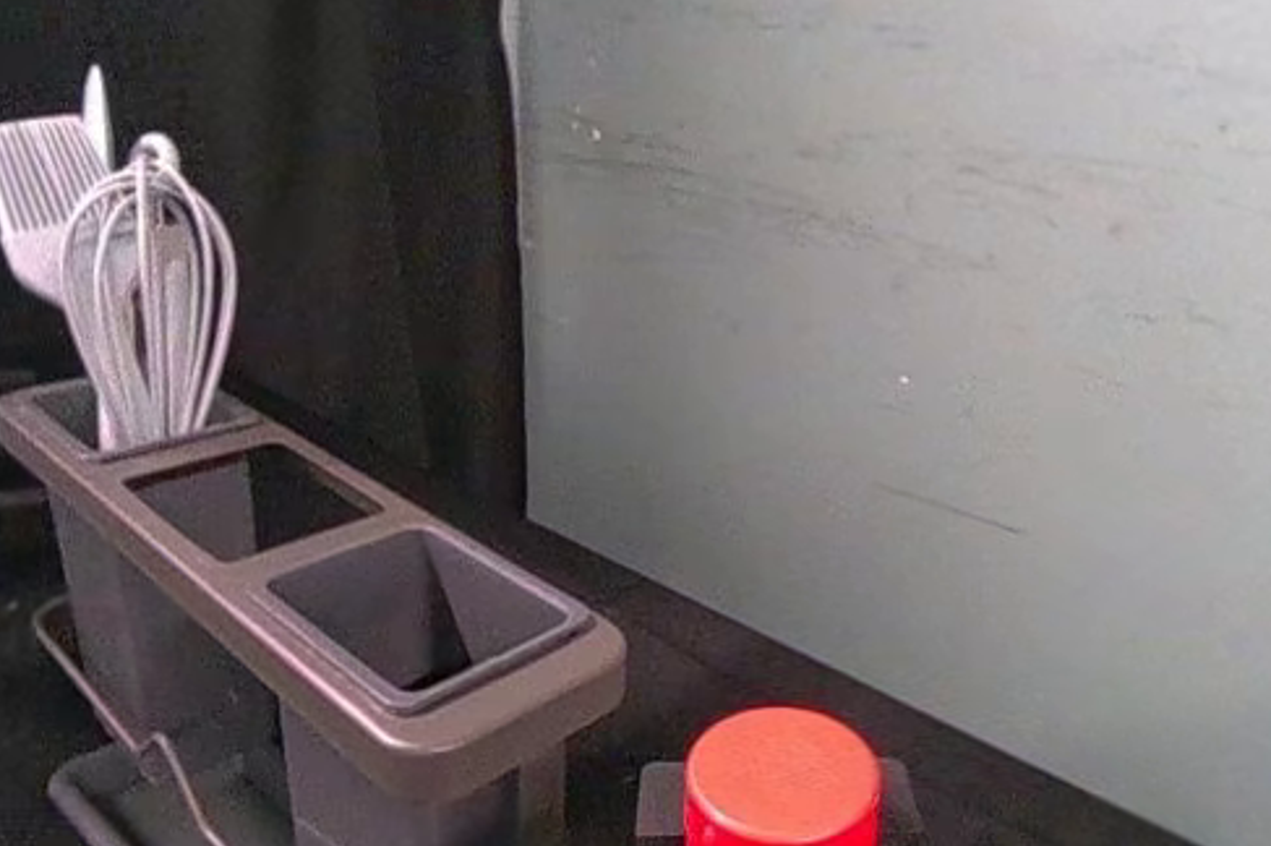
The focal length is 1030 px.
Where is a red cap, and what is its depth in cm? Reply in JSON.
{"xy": [781, 834], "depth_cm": 12.0}
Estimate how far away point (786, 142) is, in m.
0.78
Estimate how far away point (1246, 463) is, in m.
0.64
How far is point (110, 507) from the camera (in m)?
0.27
